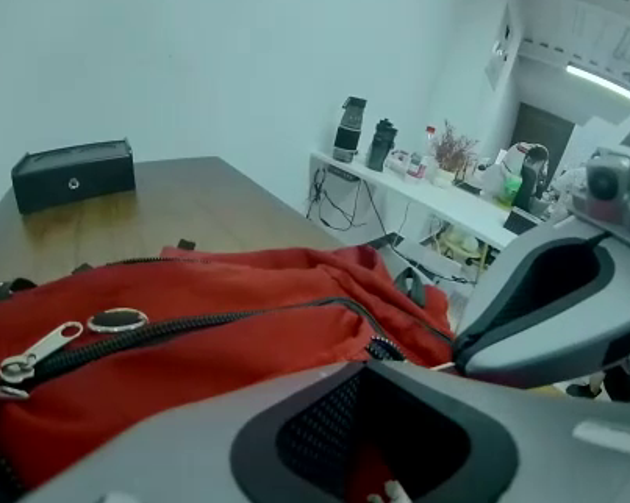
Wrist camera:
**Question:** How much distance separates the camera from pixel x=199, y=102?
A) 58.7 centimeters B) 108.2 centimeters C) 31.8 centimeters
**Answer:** A

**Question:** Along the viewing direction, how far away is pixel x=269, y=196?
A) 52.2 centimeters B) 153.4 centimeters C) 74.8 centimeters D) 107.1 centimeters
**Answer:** A

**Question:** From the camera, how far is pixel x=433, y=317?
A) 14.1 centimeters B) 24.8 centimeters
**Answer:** B

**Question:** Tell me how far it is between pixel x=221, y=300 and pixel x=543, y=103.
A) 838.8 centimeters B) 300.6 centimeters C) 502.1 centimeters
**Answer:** C

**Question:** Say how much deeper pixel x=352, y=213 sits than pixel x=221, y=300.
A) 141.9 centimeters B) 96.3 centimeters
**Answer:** B

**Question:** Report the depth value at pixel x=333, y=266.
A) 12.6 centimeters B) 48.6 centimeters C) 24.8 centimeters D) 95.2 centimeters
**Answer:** C

